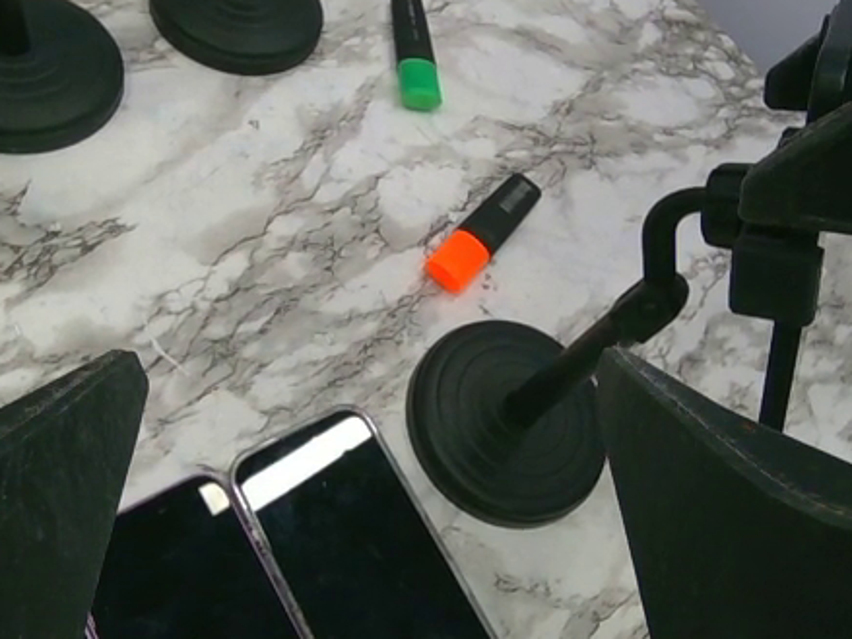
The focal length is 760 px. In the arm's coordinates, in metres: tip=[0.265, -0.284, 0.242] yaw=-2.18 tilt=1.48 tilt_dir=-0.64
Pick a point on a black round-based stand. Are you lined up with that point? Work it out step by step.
Black round-based stand: pixel (517, 470)
Spot straight below the gripper: (225, 590)
Gap right in the image ≈ 0.137 m
Gap up in the image ≈ 0.065 m
Image right, in the arm's axes = (cos(yaw), sin(yaw)) = (cos(-2.18), sin(-2.18)) = (-0.572, -0.820)
Image up, in the arm's axes = (-sin(yaw), cos(yaw)) = (0.820, -0.572)
Move = gap right × image right + gap up × image up = 0.137 × (-0.572, -0.820) + 0.065 × (0.820, -0.572) = (-0.025, -0.150) m
New position = tip + move = (0.265, -0.284) + (-0.025, -0.150) = (0.240, -0.434) m
Distance to move = √((-0.025)² + (-0.150)²) = 0.152 m
Lined up (within 0.02 m)? 0.152 ≥ 0.02, so no
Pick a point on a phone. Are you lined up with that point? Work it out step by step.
Phone: pixel (394, 626)
Spot straight below the gripper: (225, 590)
Gap right in the image ≈ 0.075 m
Gap up in the image ≈ -0.010 m
Image right, in the arm's axes = (cos(yaw), sin(yaw)) = (cos(-2.18), sin(-2.18)) = (-0.572, -0.820)
Image up, in the arm's axes = (-sin(yaw), cos(yaw)) = (0.820, -0.572)
Move = gap right × image right + gap up × image up = 0.075 × (-0.572, -0.820) + (-0.010) × (0.820, -0.572) = (-0.051, -0.056) m
New position = tip + move = (0.265, -0.284) + (-0.051, -0.056) = (0.214, -0.340) m
Distance to move = √((-0.051)² + (-0.056)²) = 0.076 m
Lined up (within 0.02 m)? 0.076 ≥ 0.02, so no
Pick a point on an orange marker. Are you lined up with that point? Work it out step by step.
Orange marker: pixel (464, 253)
Spot straight below the gripper: (225, 590)
Gap right in the image ≈ 0.111 m
Gap up in the image ≈ 0.189 m
Image right, in the arm's axes = (cos(yaw), sin(yaw)) = (cos(-2.18), sin(-2.18)) = (-0.572, -0.820)
Image up, in the arm's axes = (-sin(yaw), cos(yaw)) = (0.820, -0.572)
Move = gap right × image right + gap up × image up = 0.111 × (-0.572, -0.820) + 0.189 × (0.820, -0.572) = (0.091, -0.199) m
New position = tip + move = (0.265, -0.284) + (0.091, -0.199) = (0.356, -0.483) m
Distance to move = √(0.091² + (-0.199)²) = 0.219 m
Lined up (within 0.02 m)? 0.219 ≥ 0.02, so no
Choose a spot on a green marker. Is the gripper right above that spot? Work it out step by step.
Green marker: pixel (412, 39)
Spot straight below the gripper: (225, 590)
Gap right in the image ≈ 0.077 m
Gap up in the image ≈ 0.358 m
Image right, in the arm's axes = (cos(yaw), sin(yaw)) = (cos(-2.18), sin(-2.18)) = (-0.572, -0.820)
Image up, in the arm's axes = (-sin(yaw), cos(yaw)) = (0.820, -0.572)
Move = gap right × image right + gap up × image up = 0.077 × (-0.572, -0.820) + 0.358 × (0.820, -0.572) = (0.250, -0.268) m
New position = tip + move = (0.265, -0.284) + (0.250, -0.268) = (0.515, -0.552) m
Distance to move = √(0.250² + (-0.268)²) = 0.367 m
Lined up (within 0.02 m)? 0.367 ≥ 0.02, so no
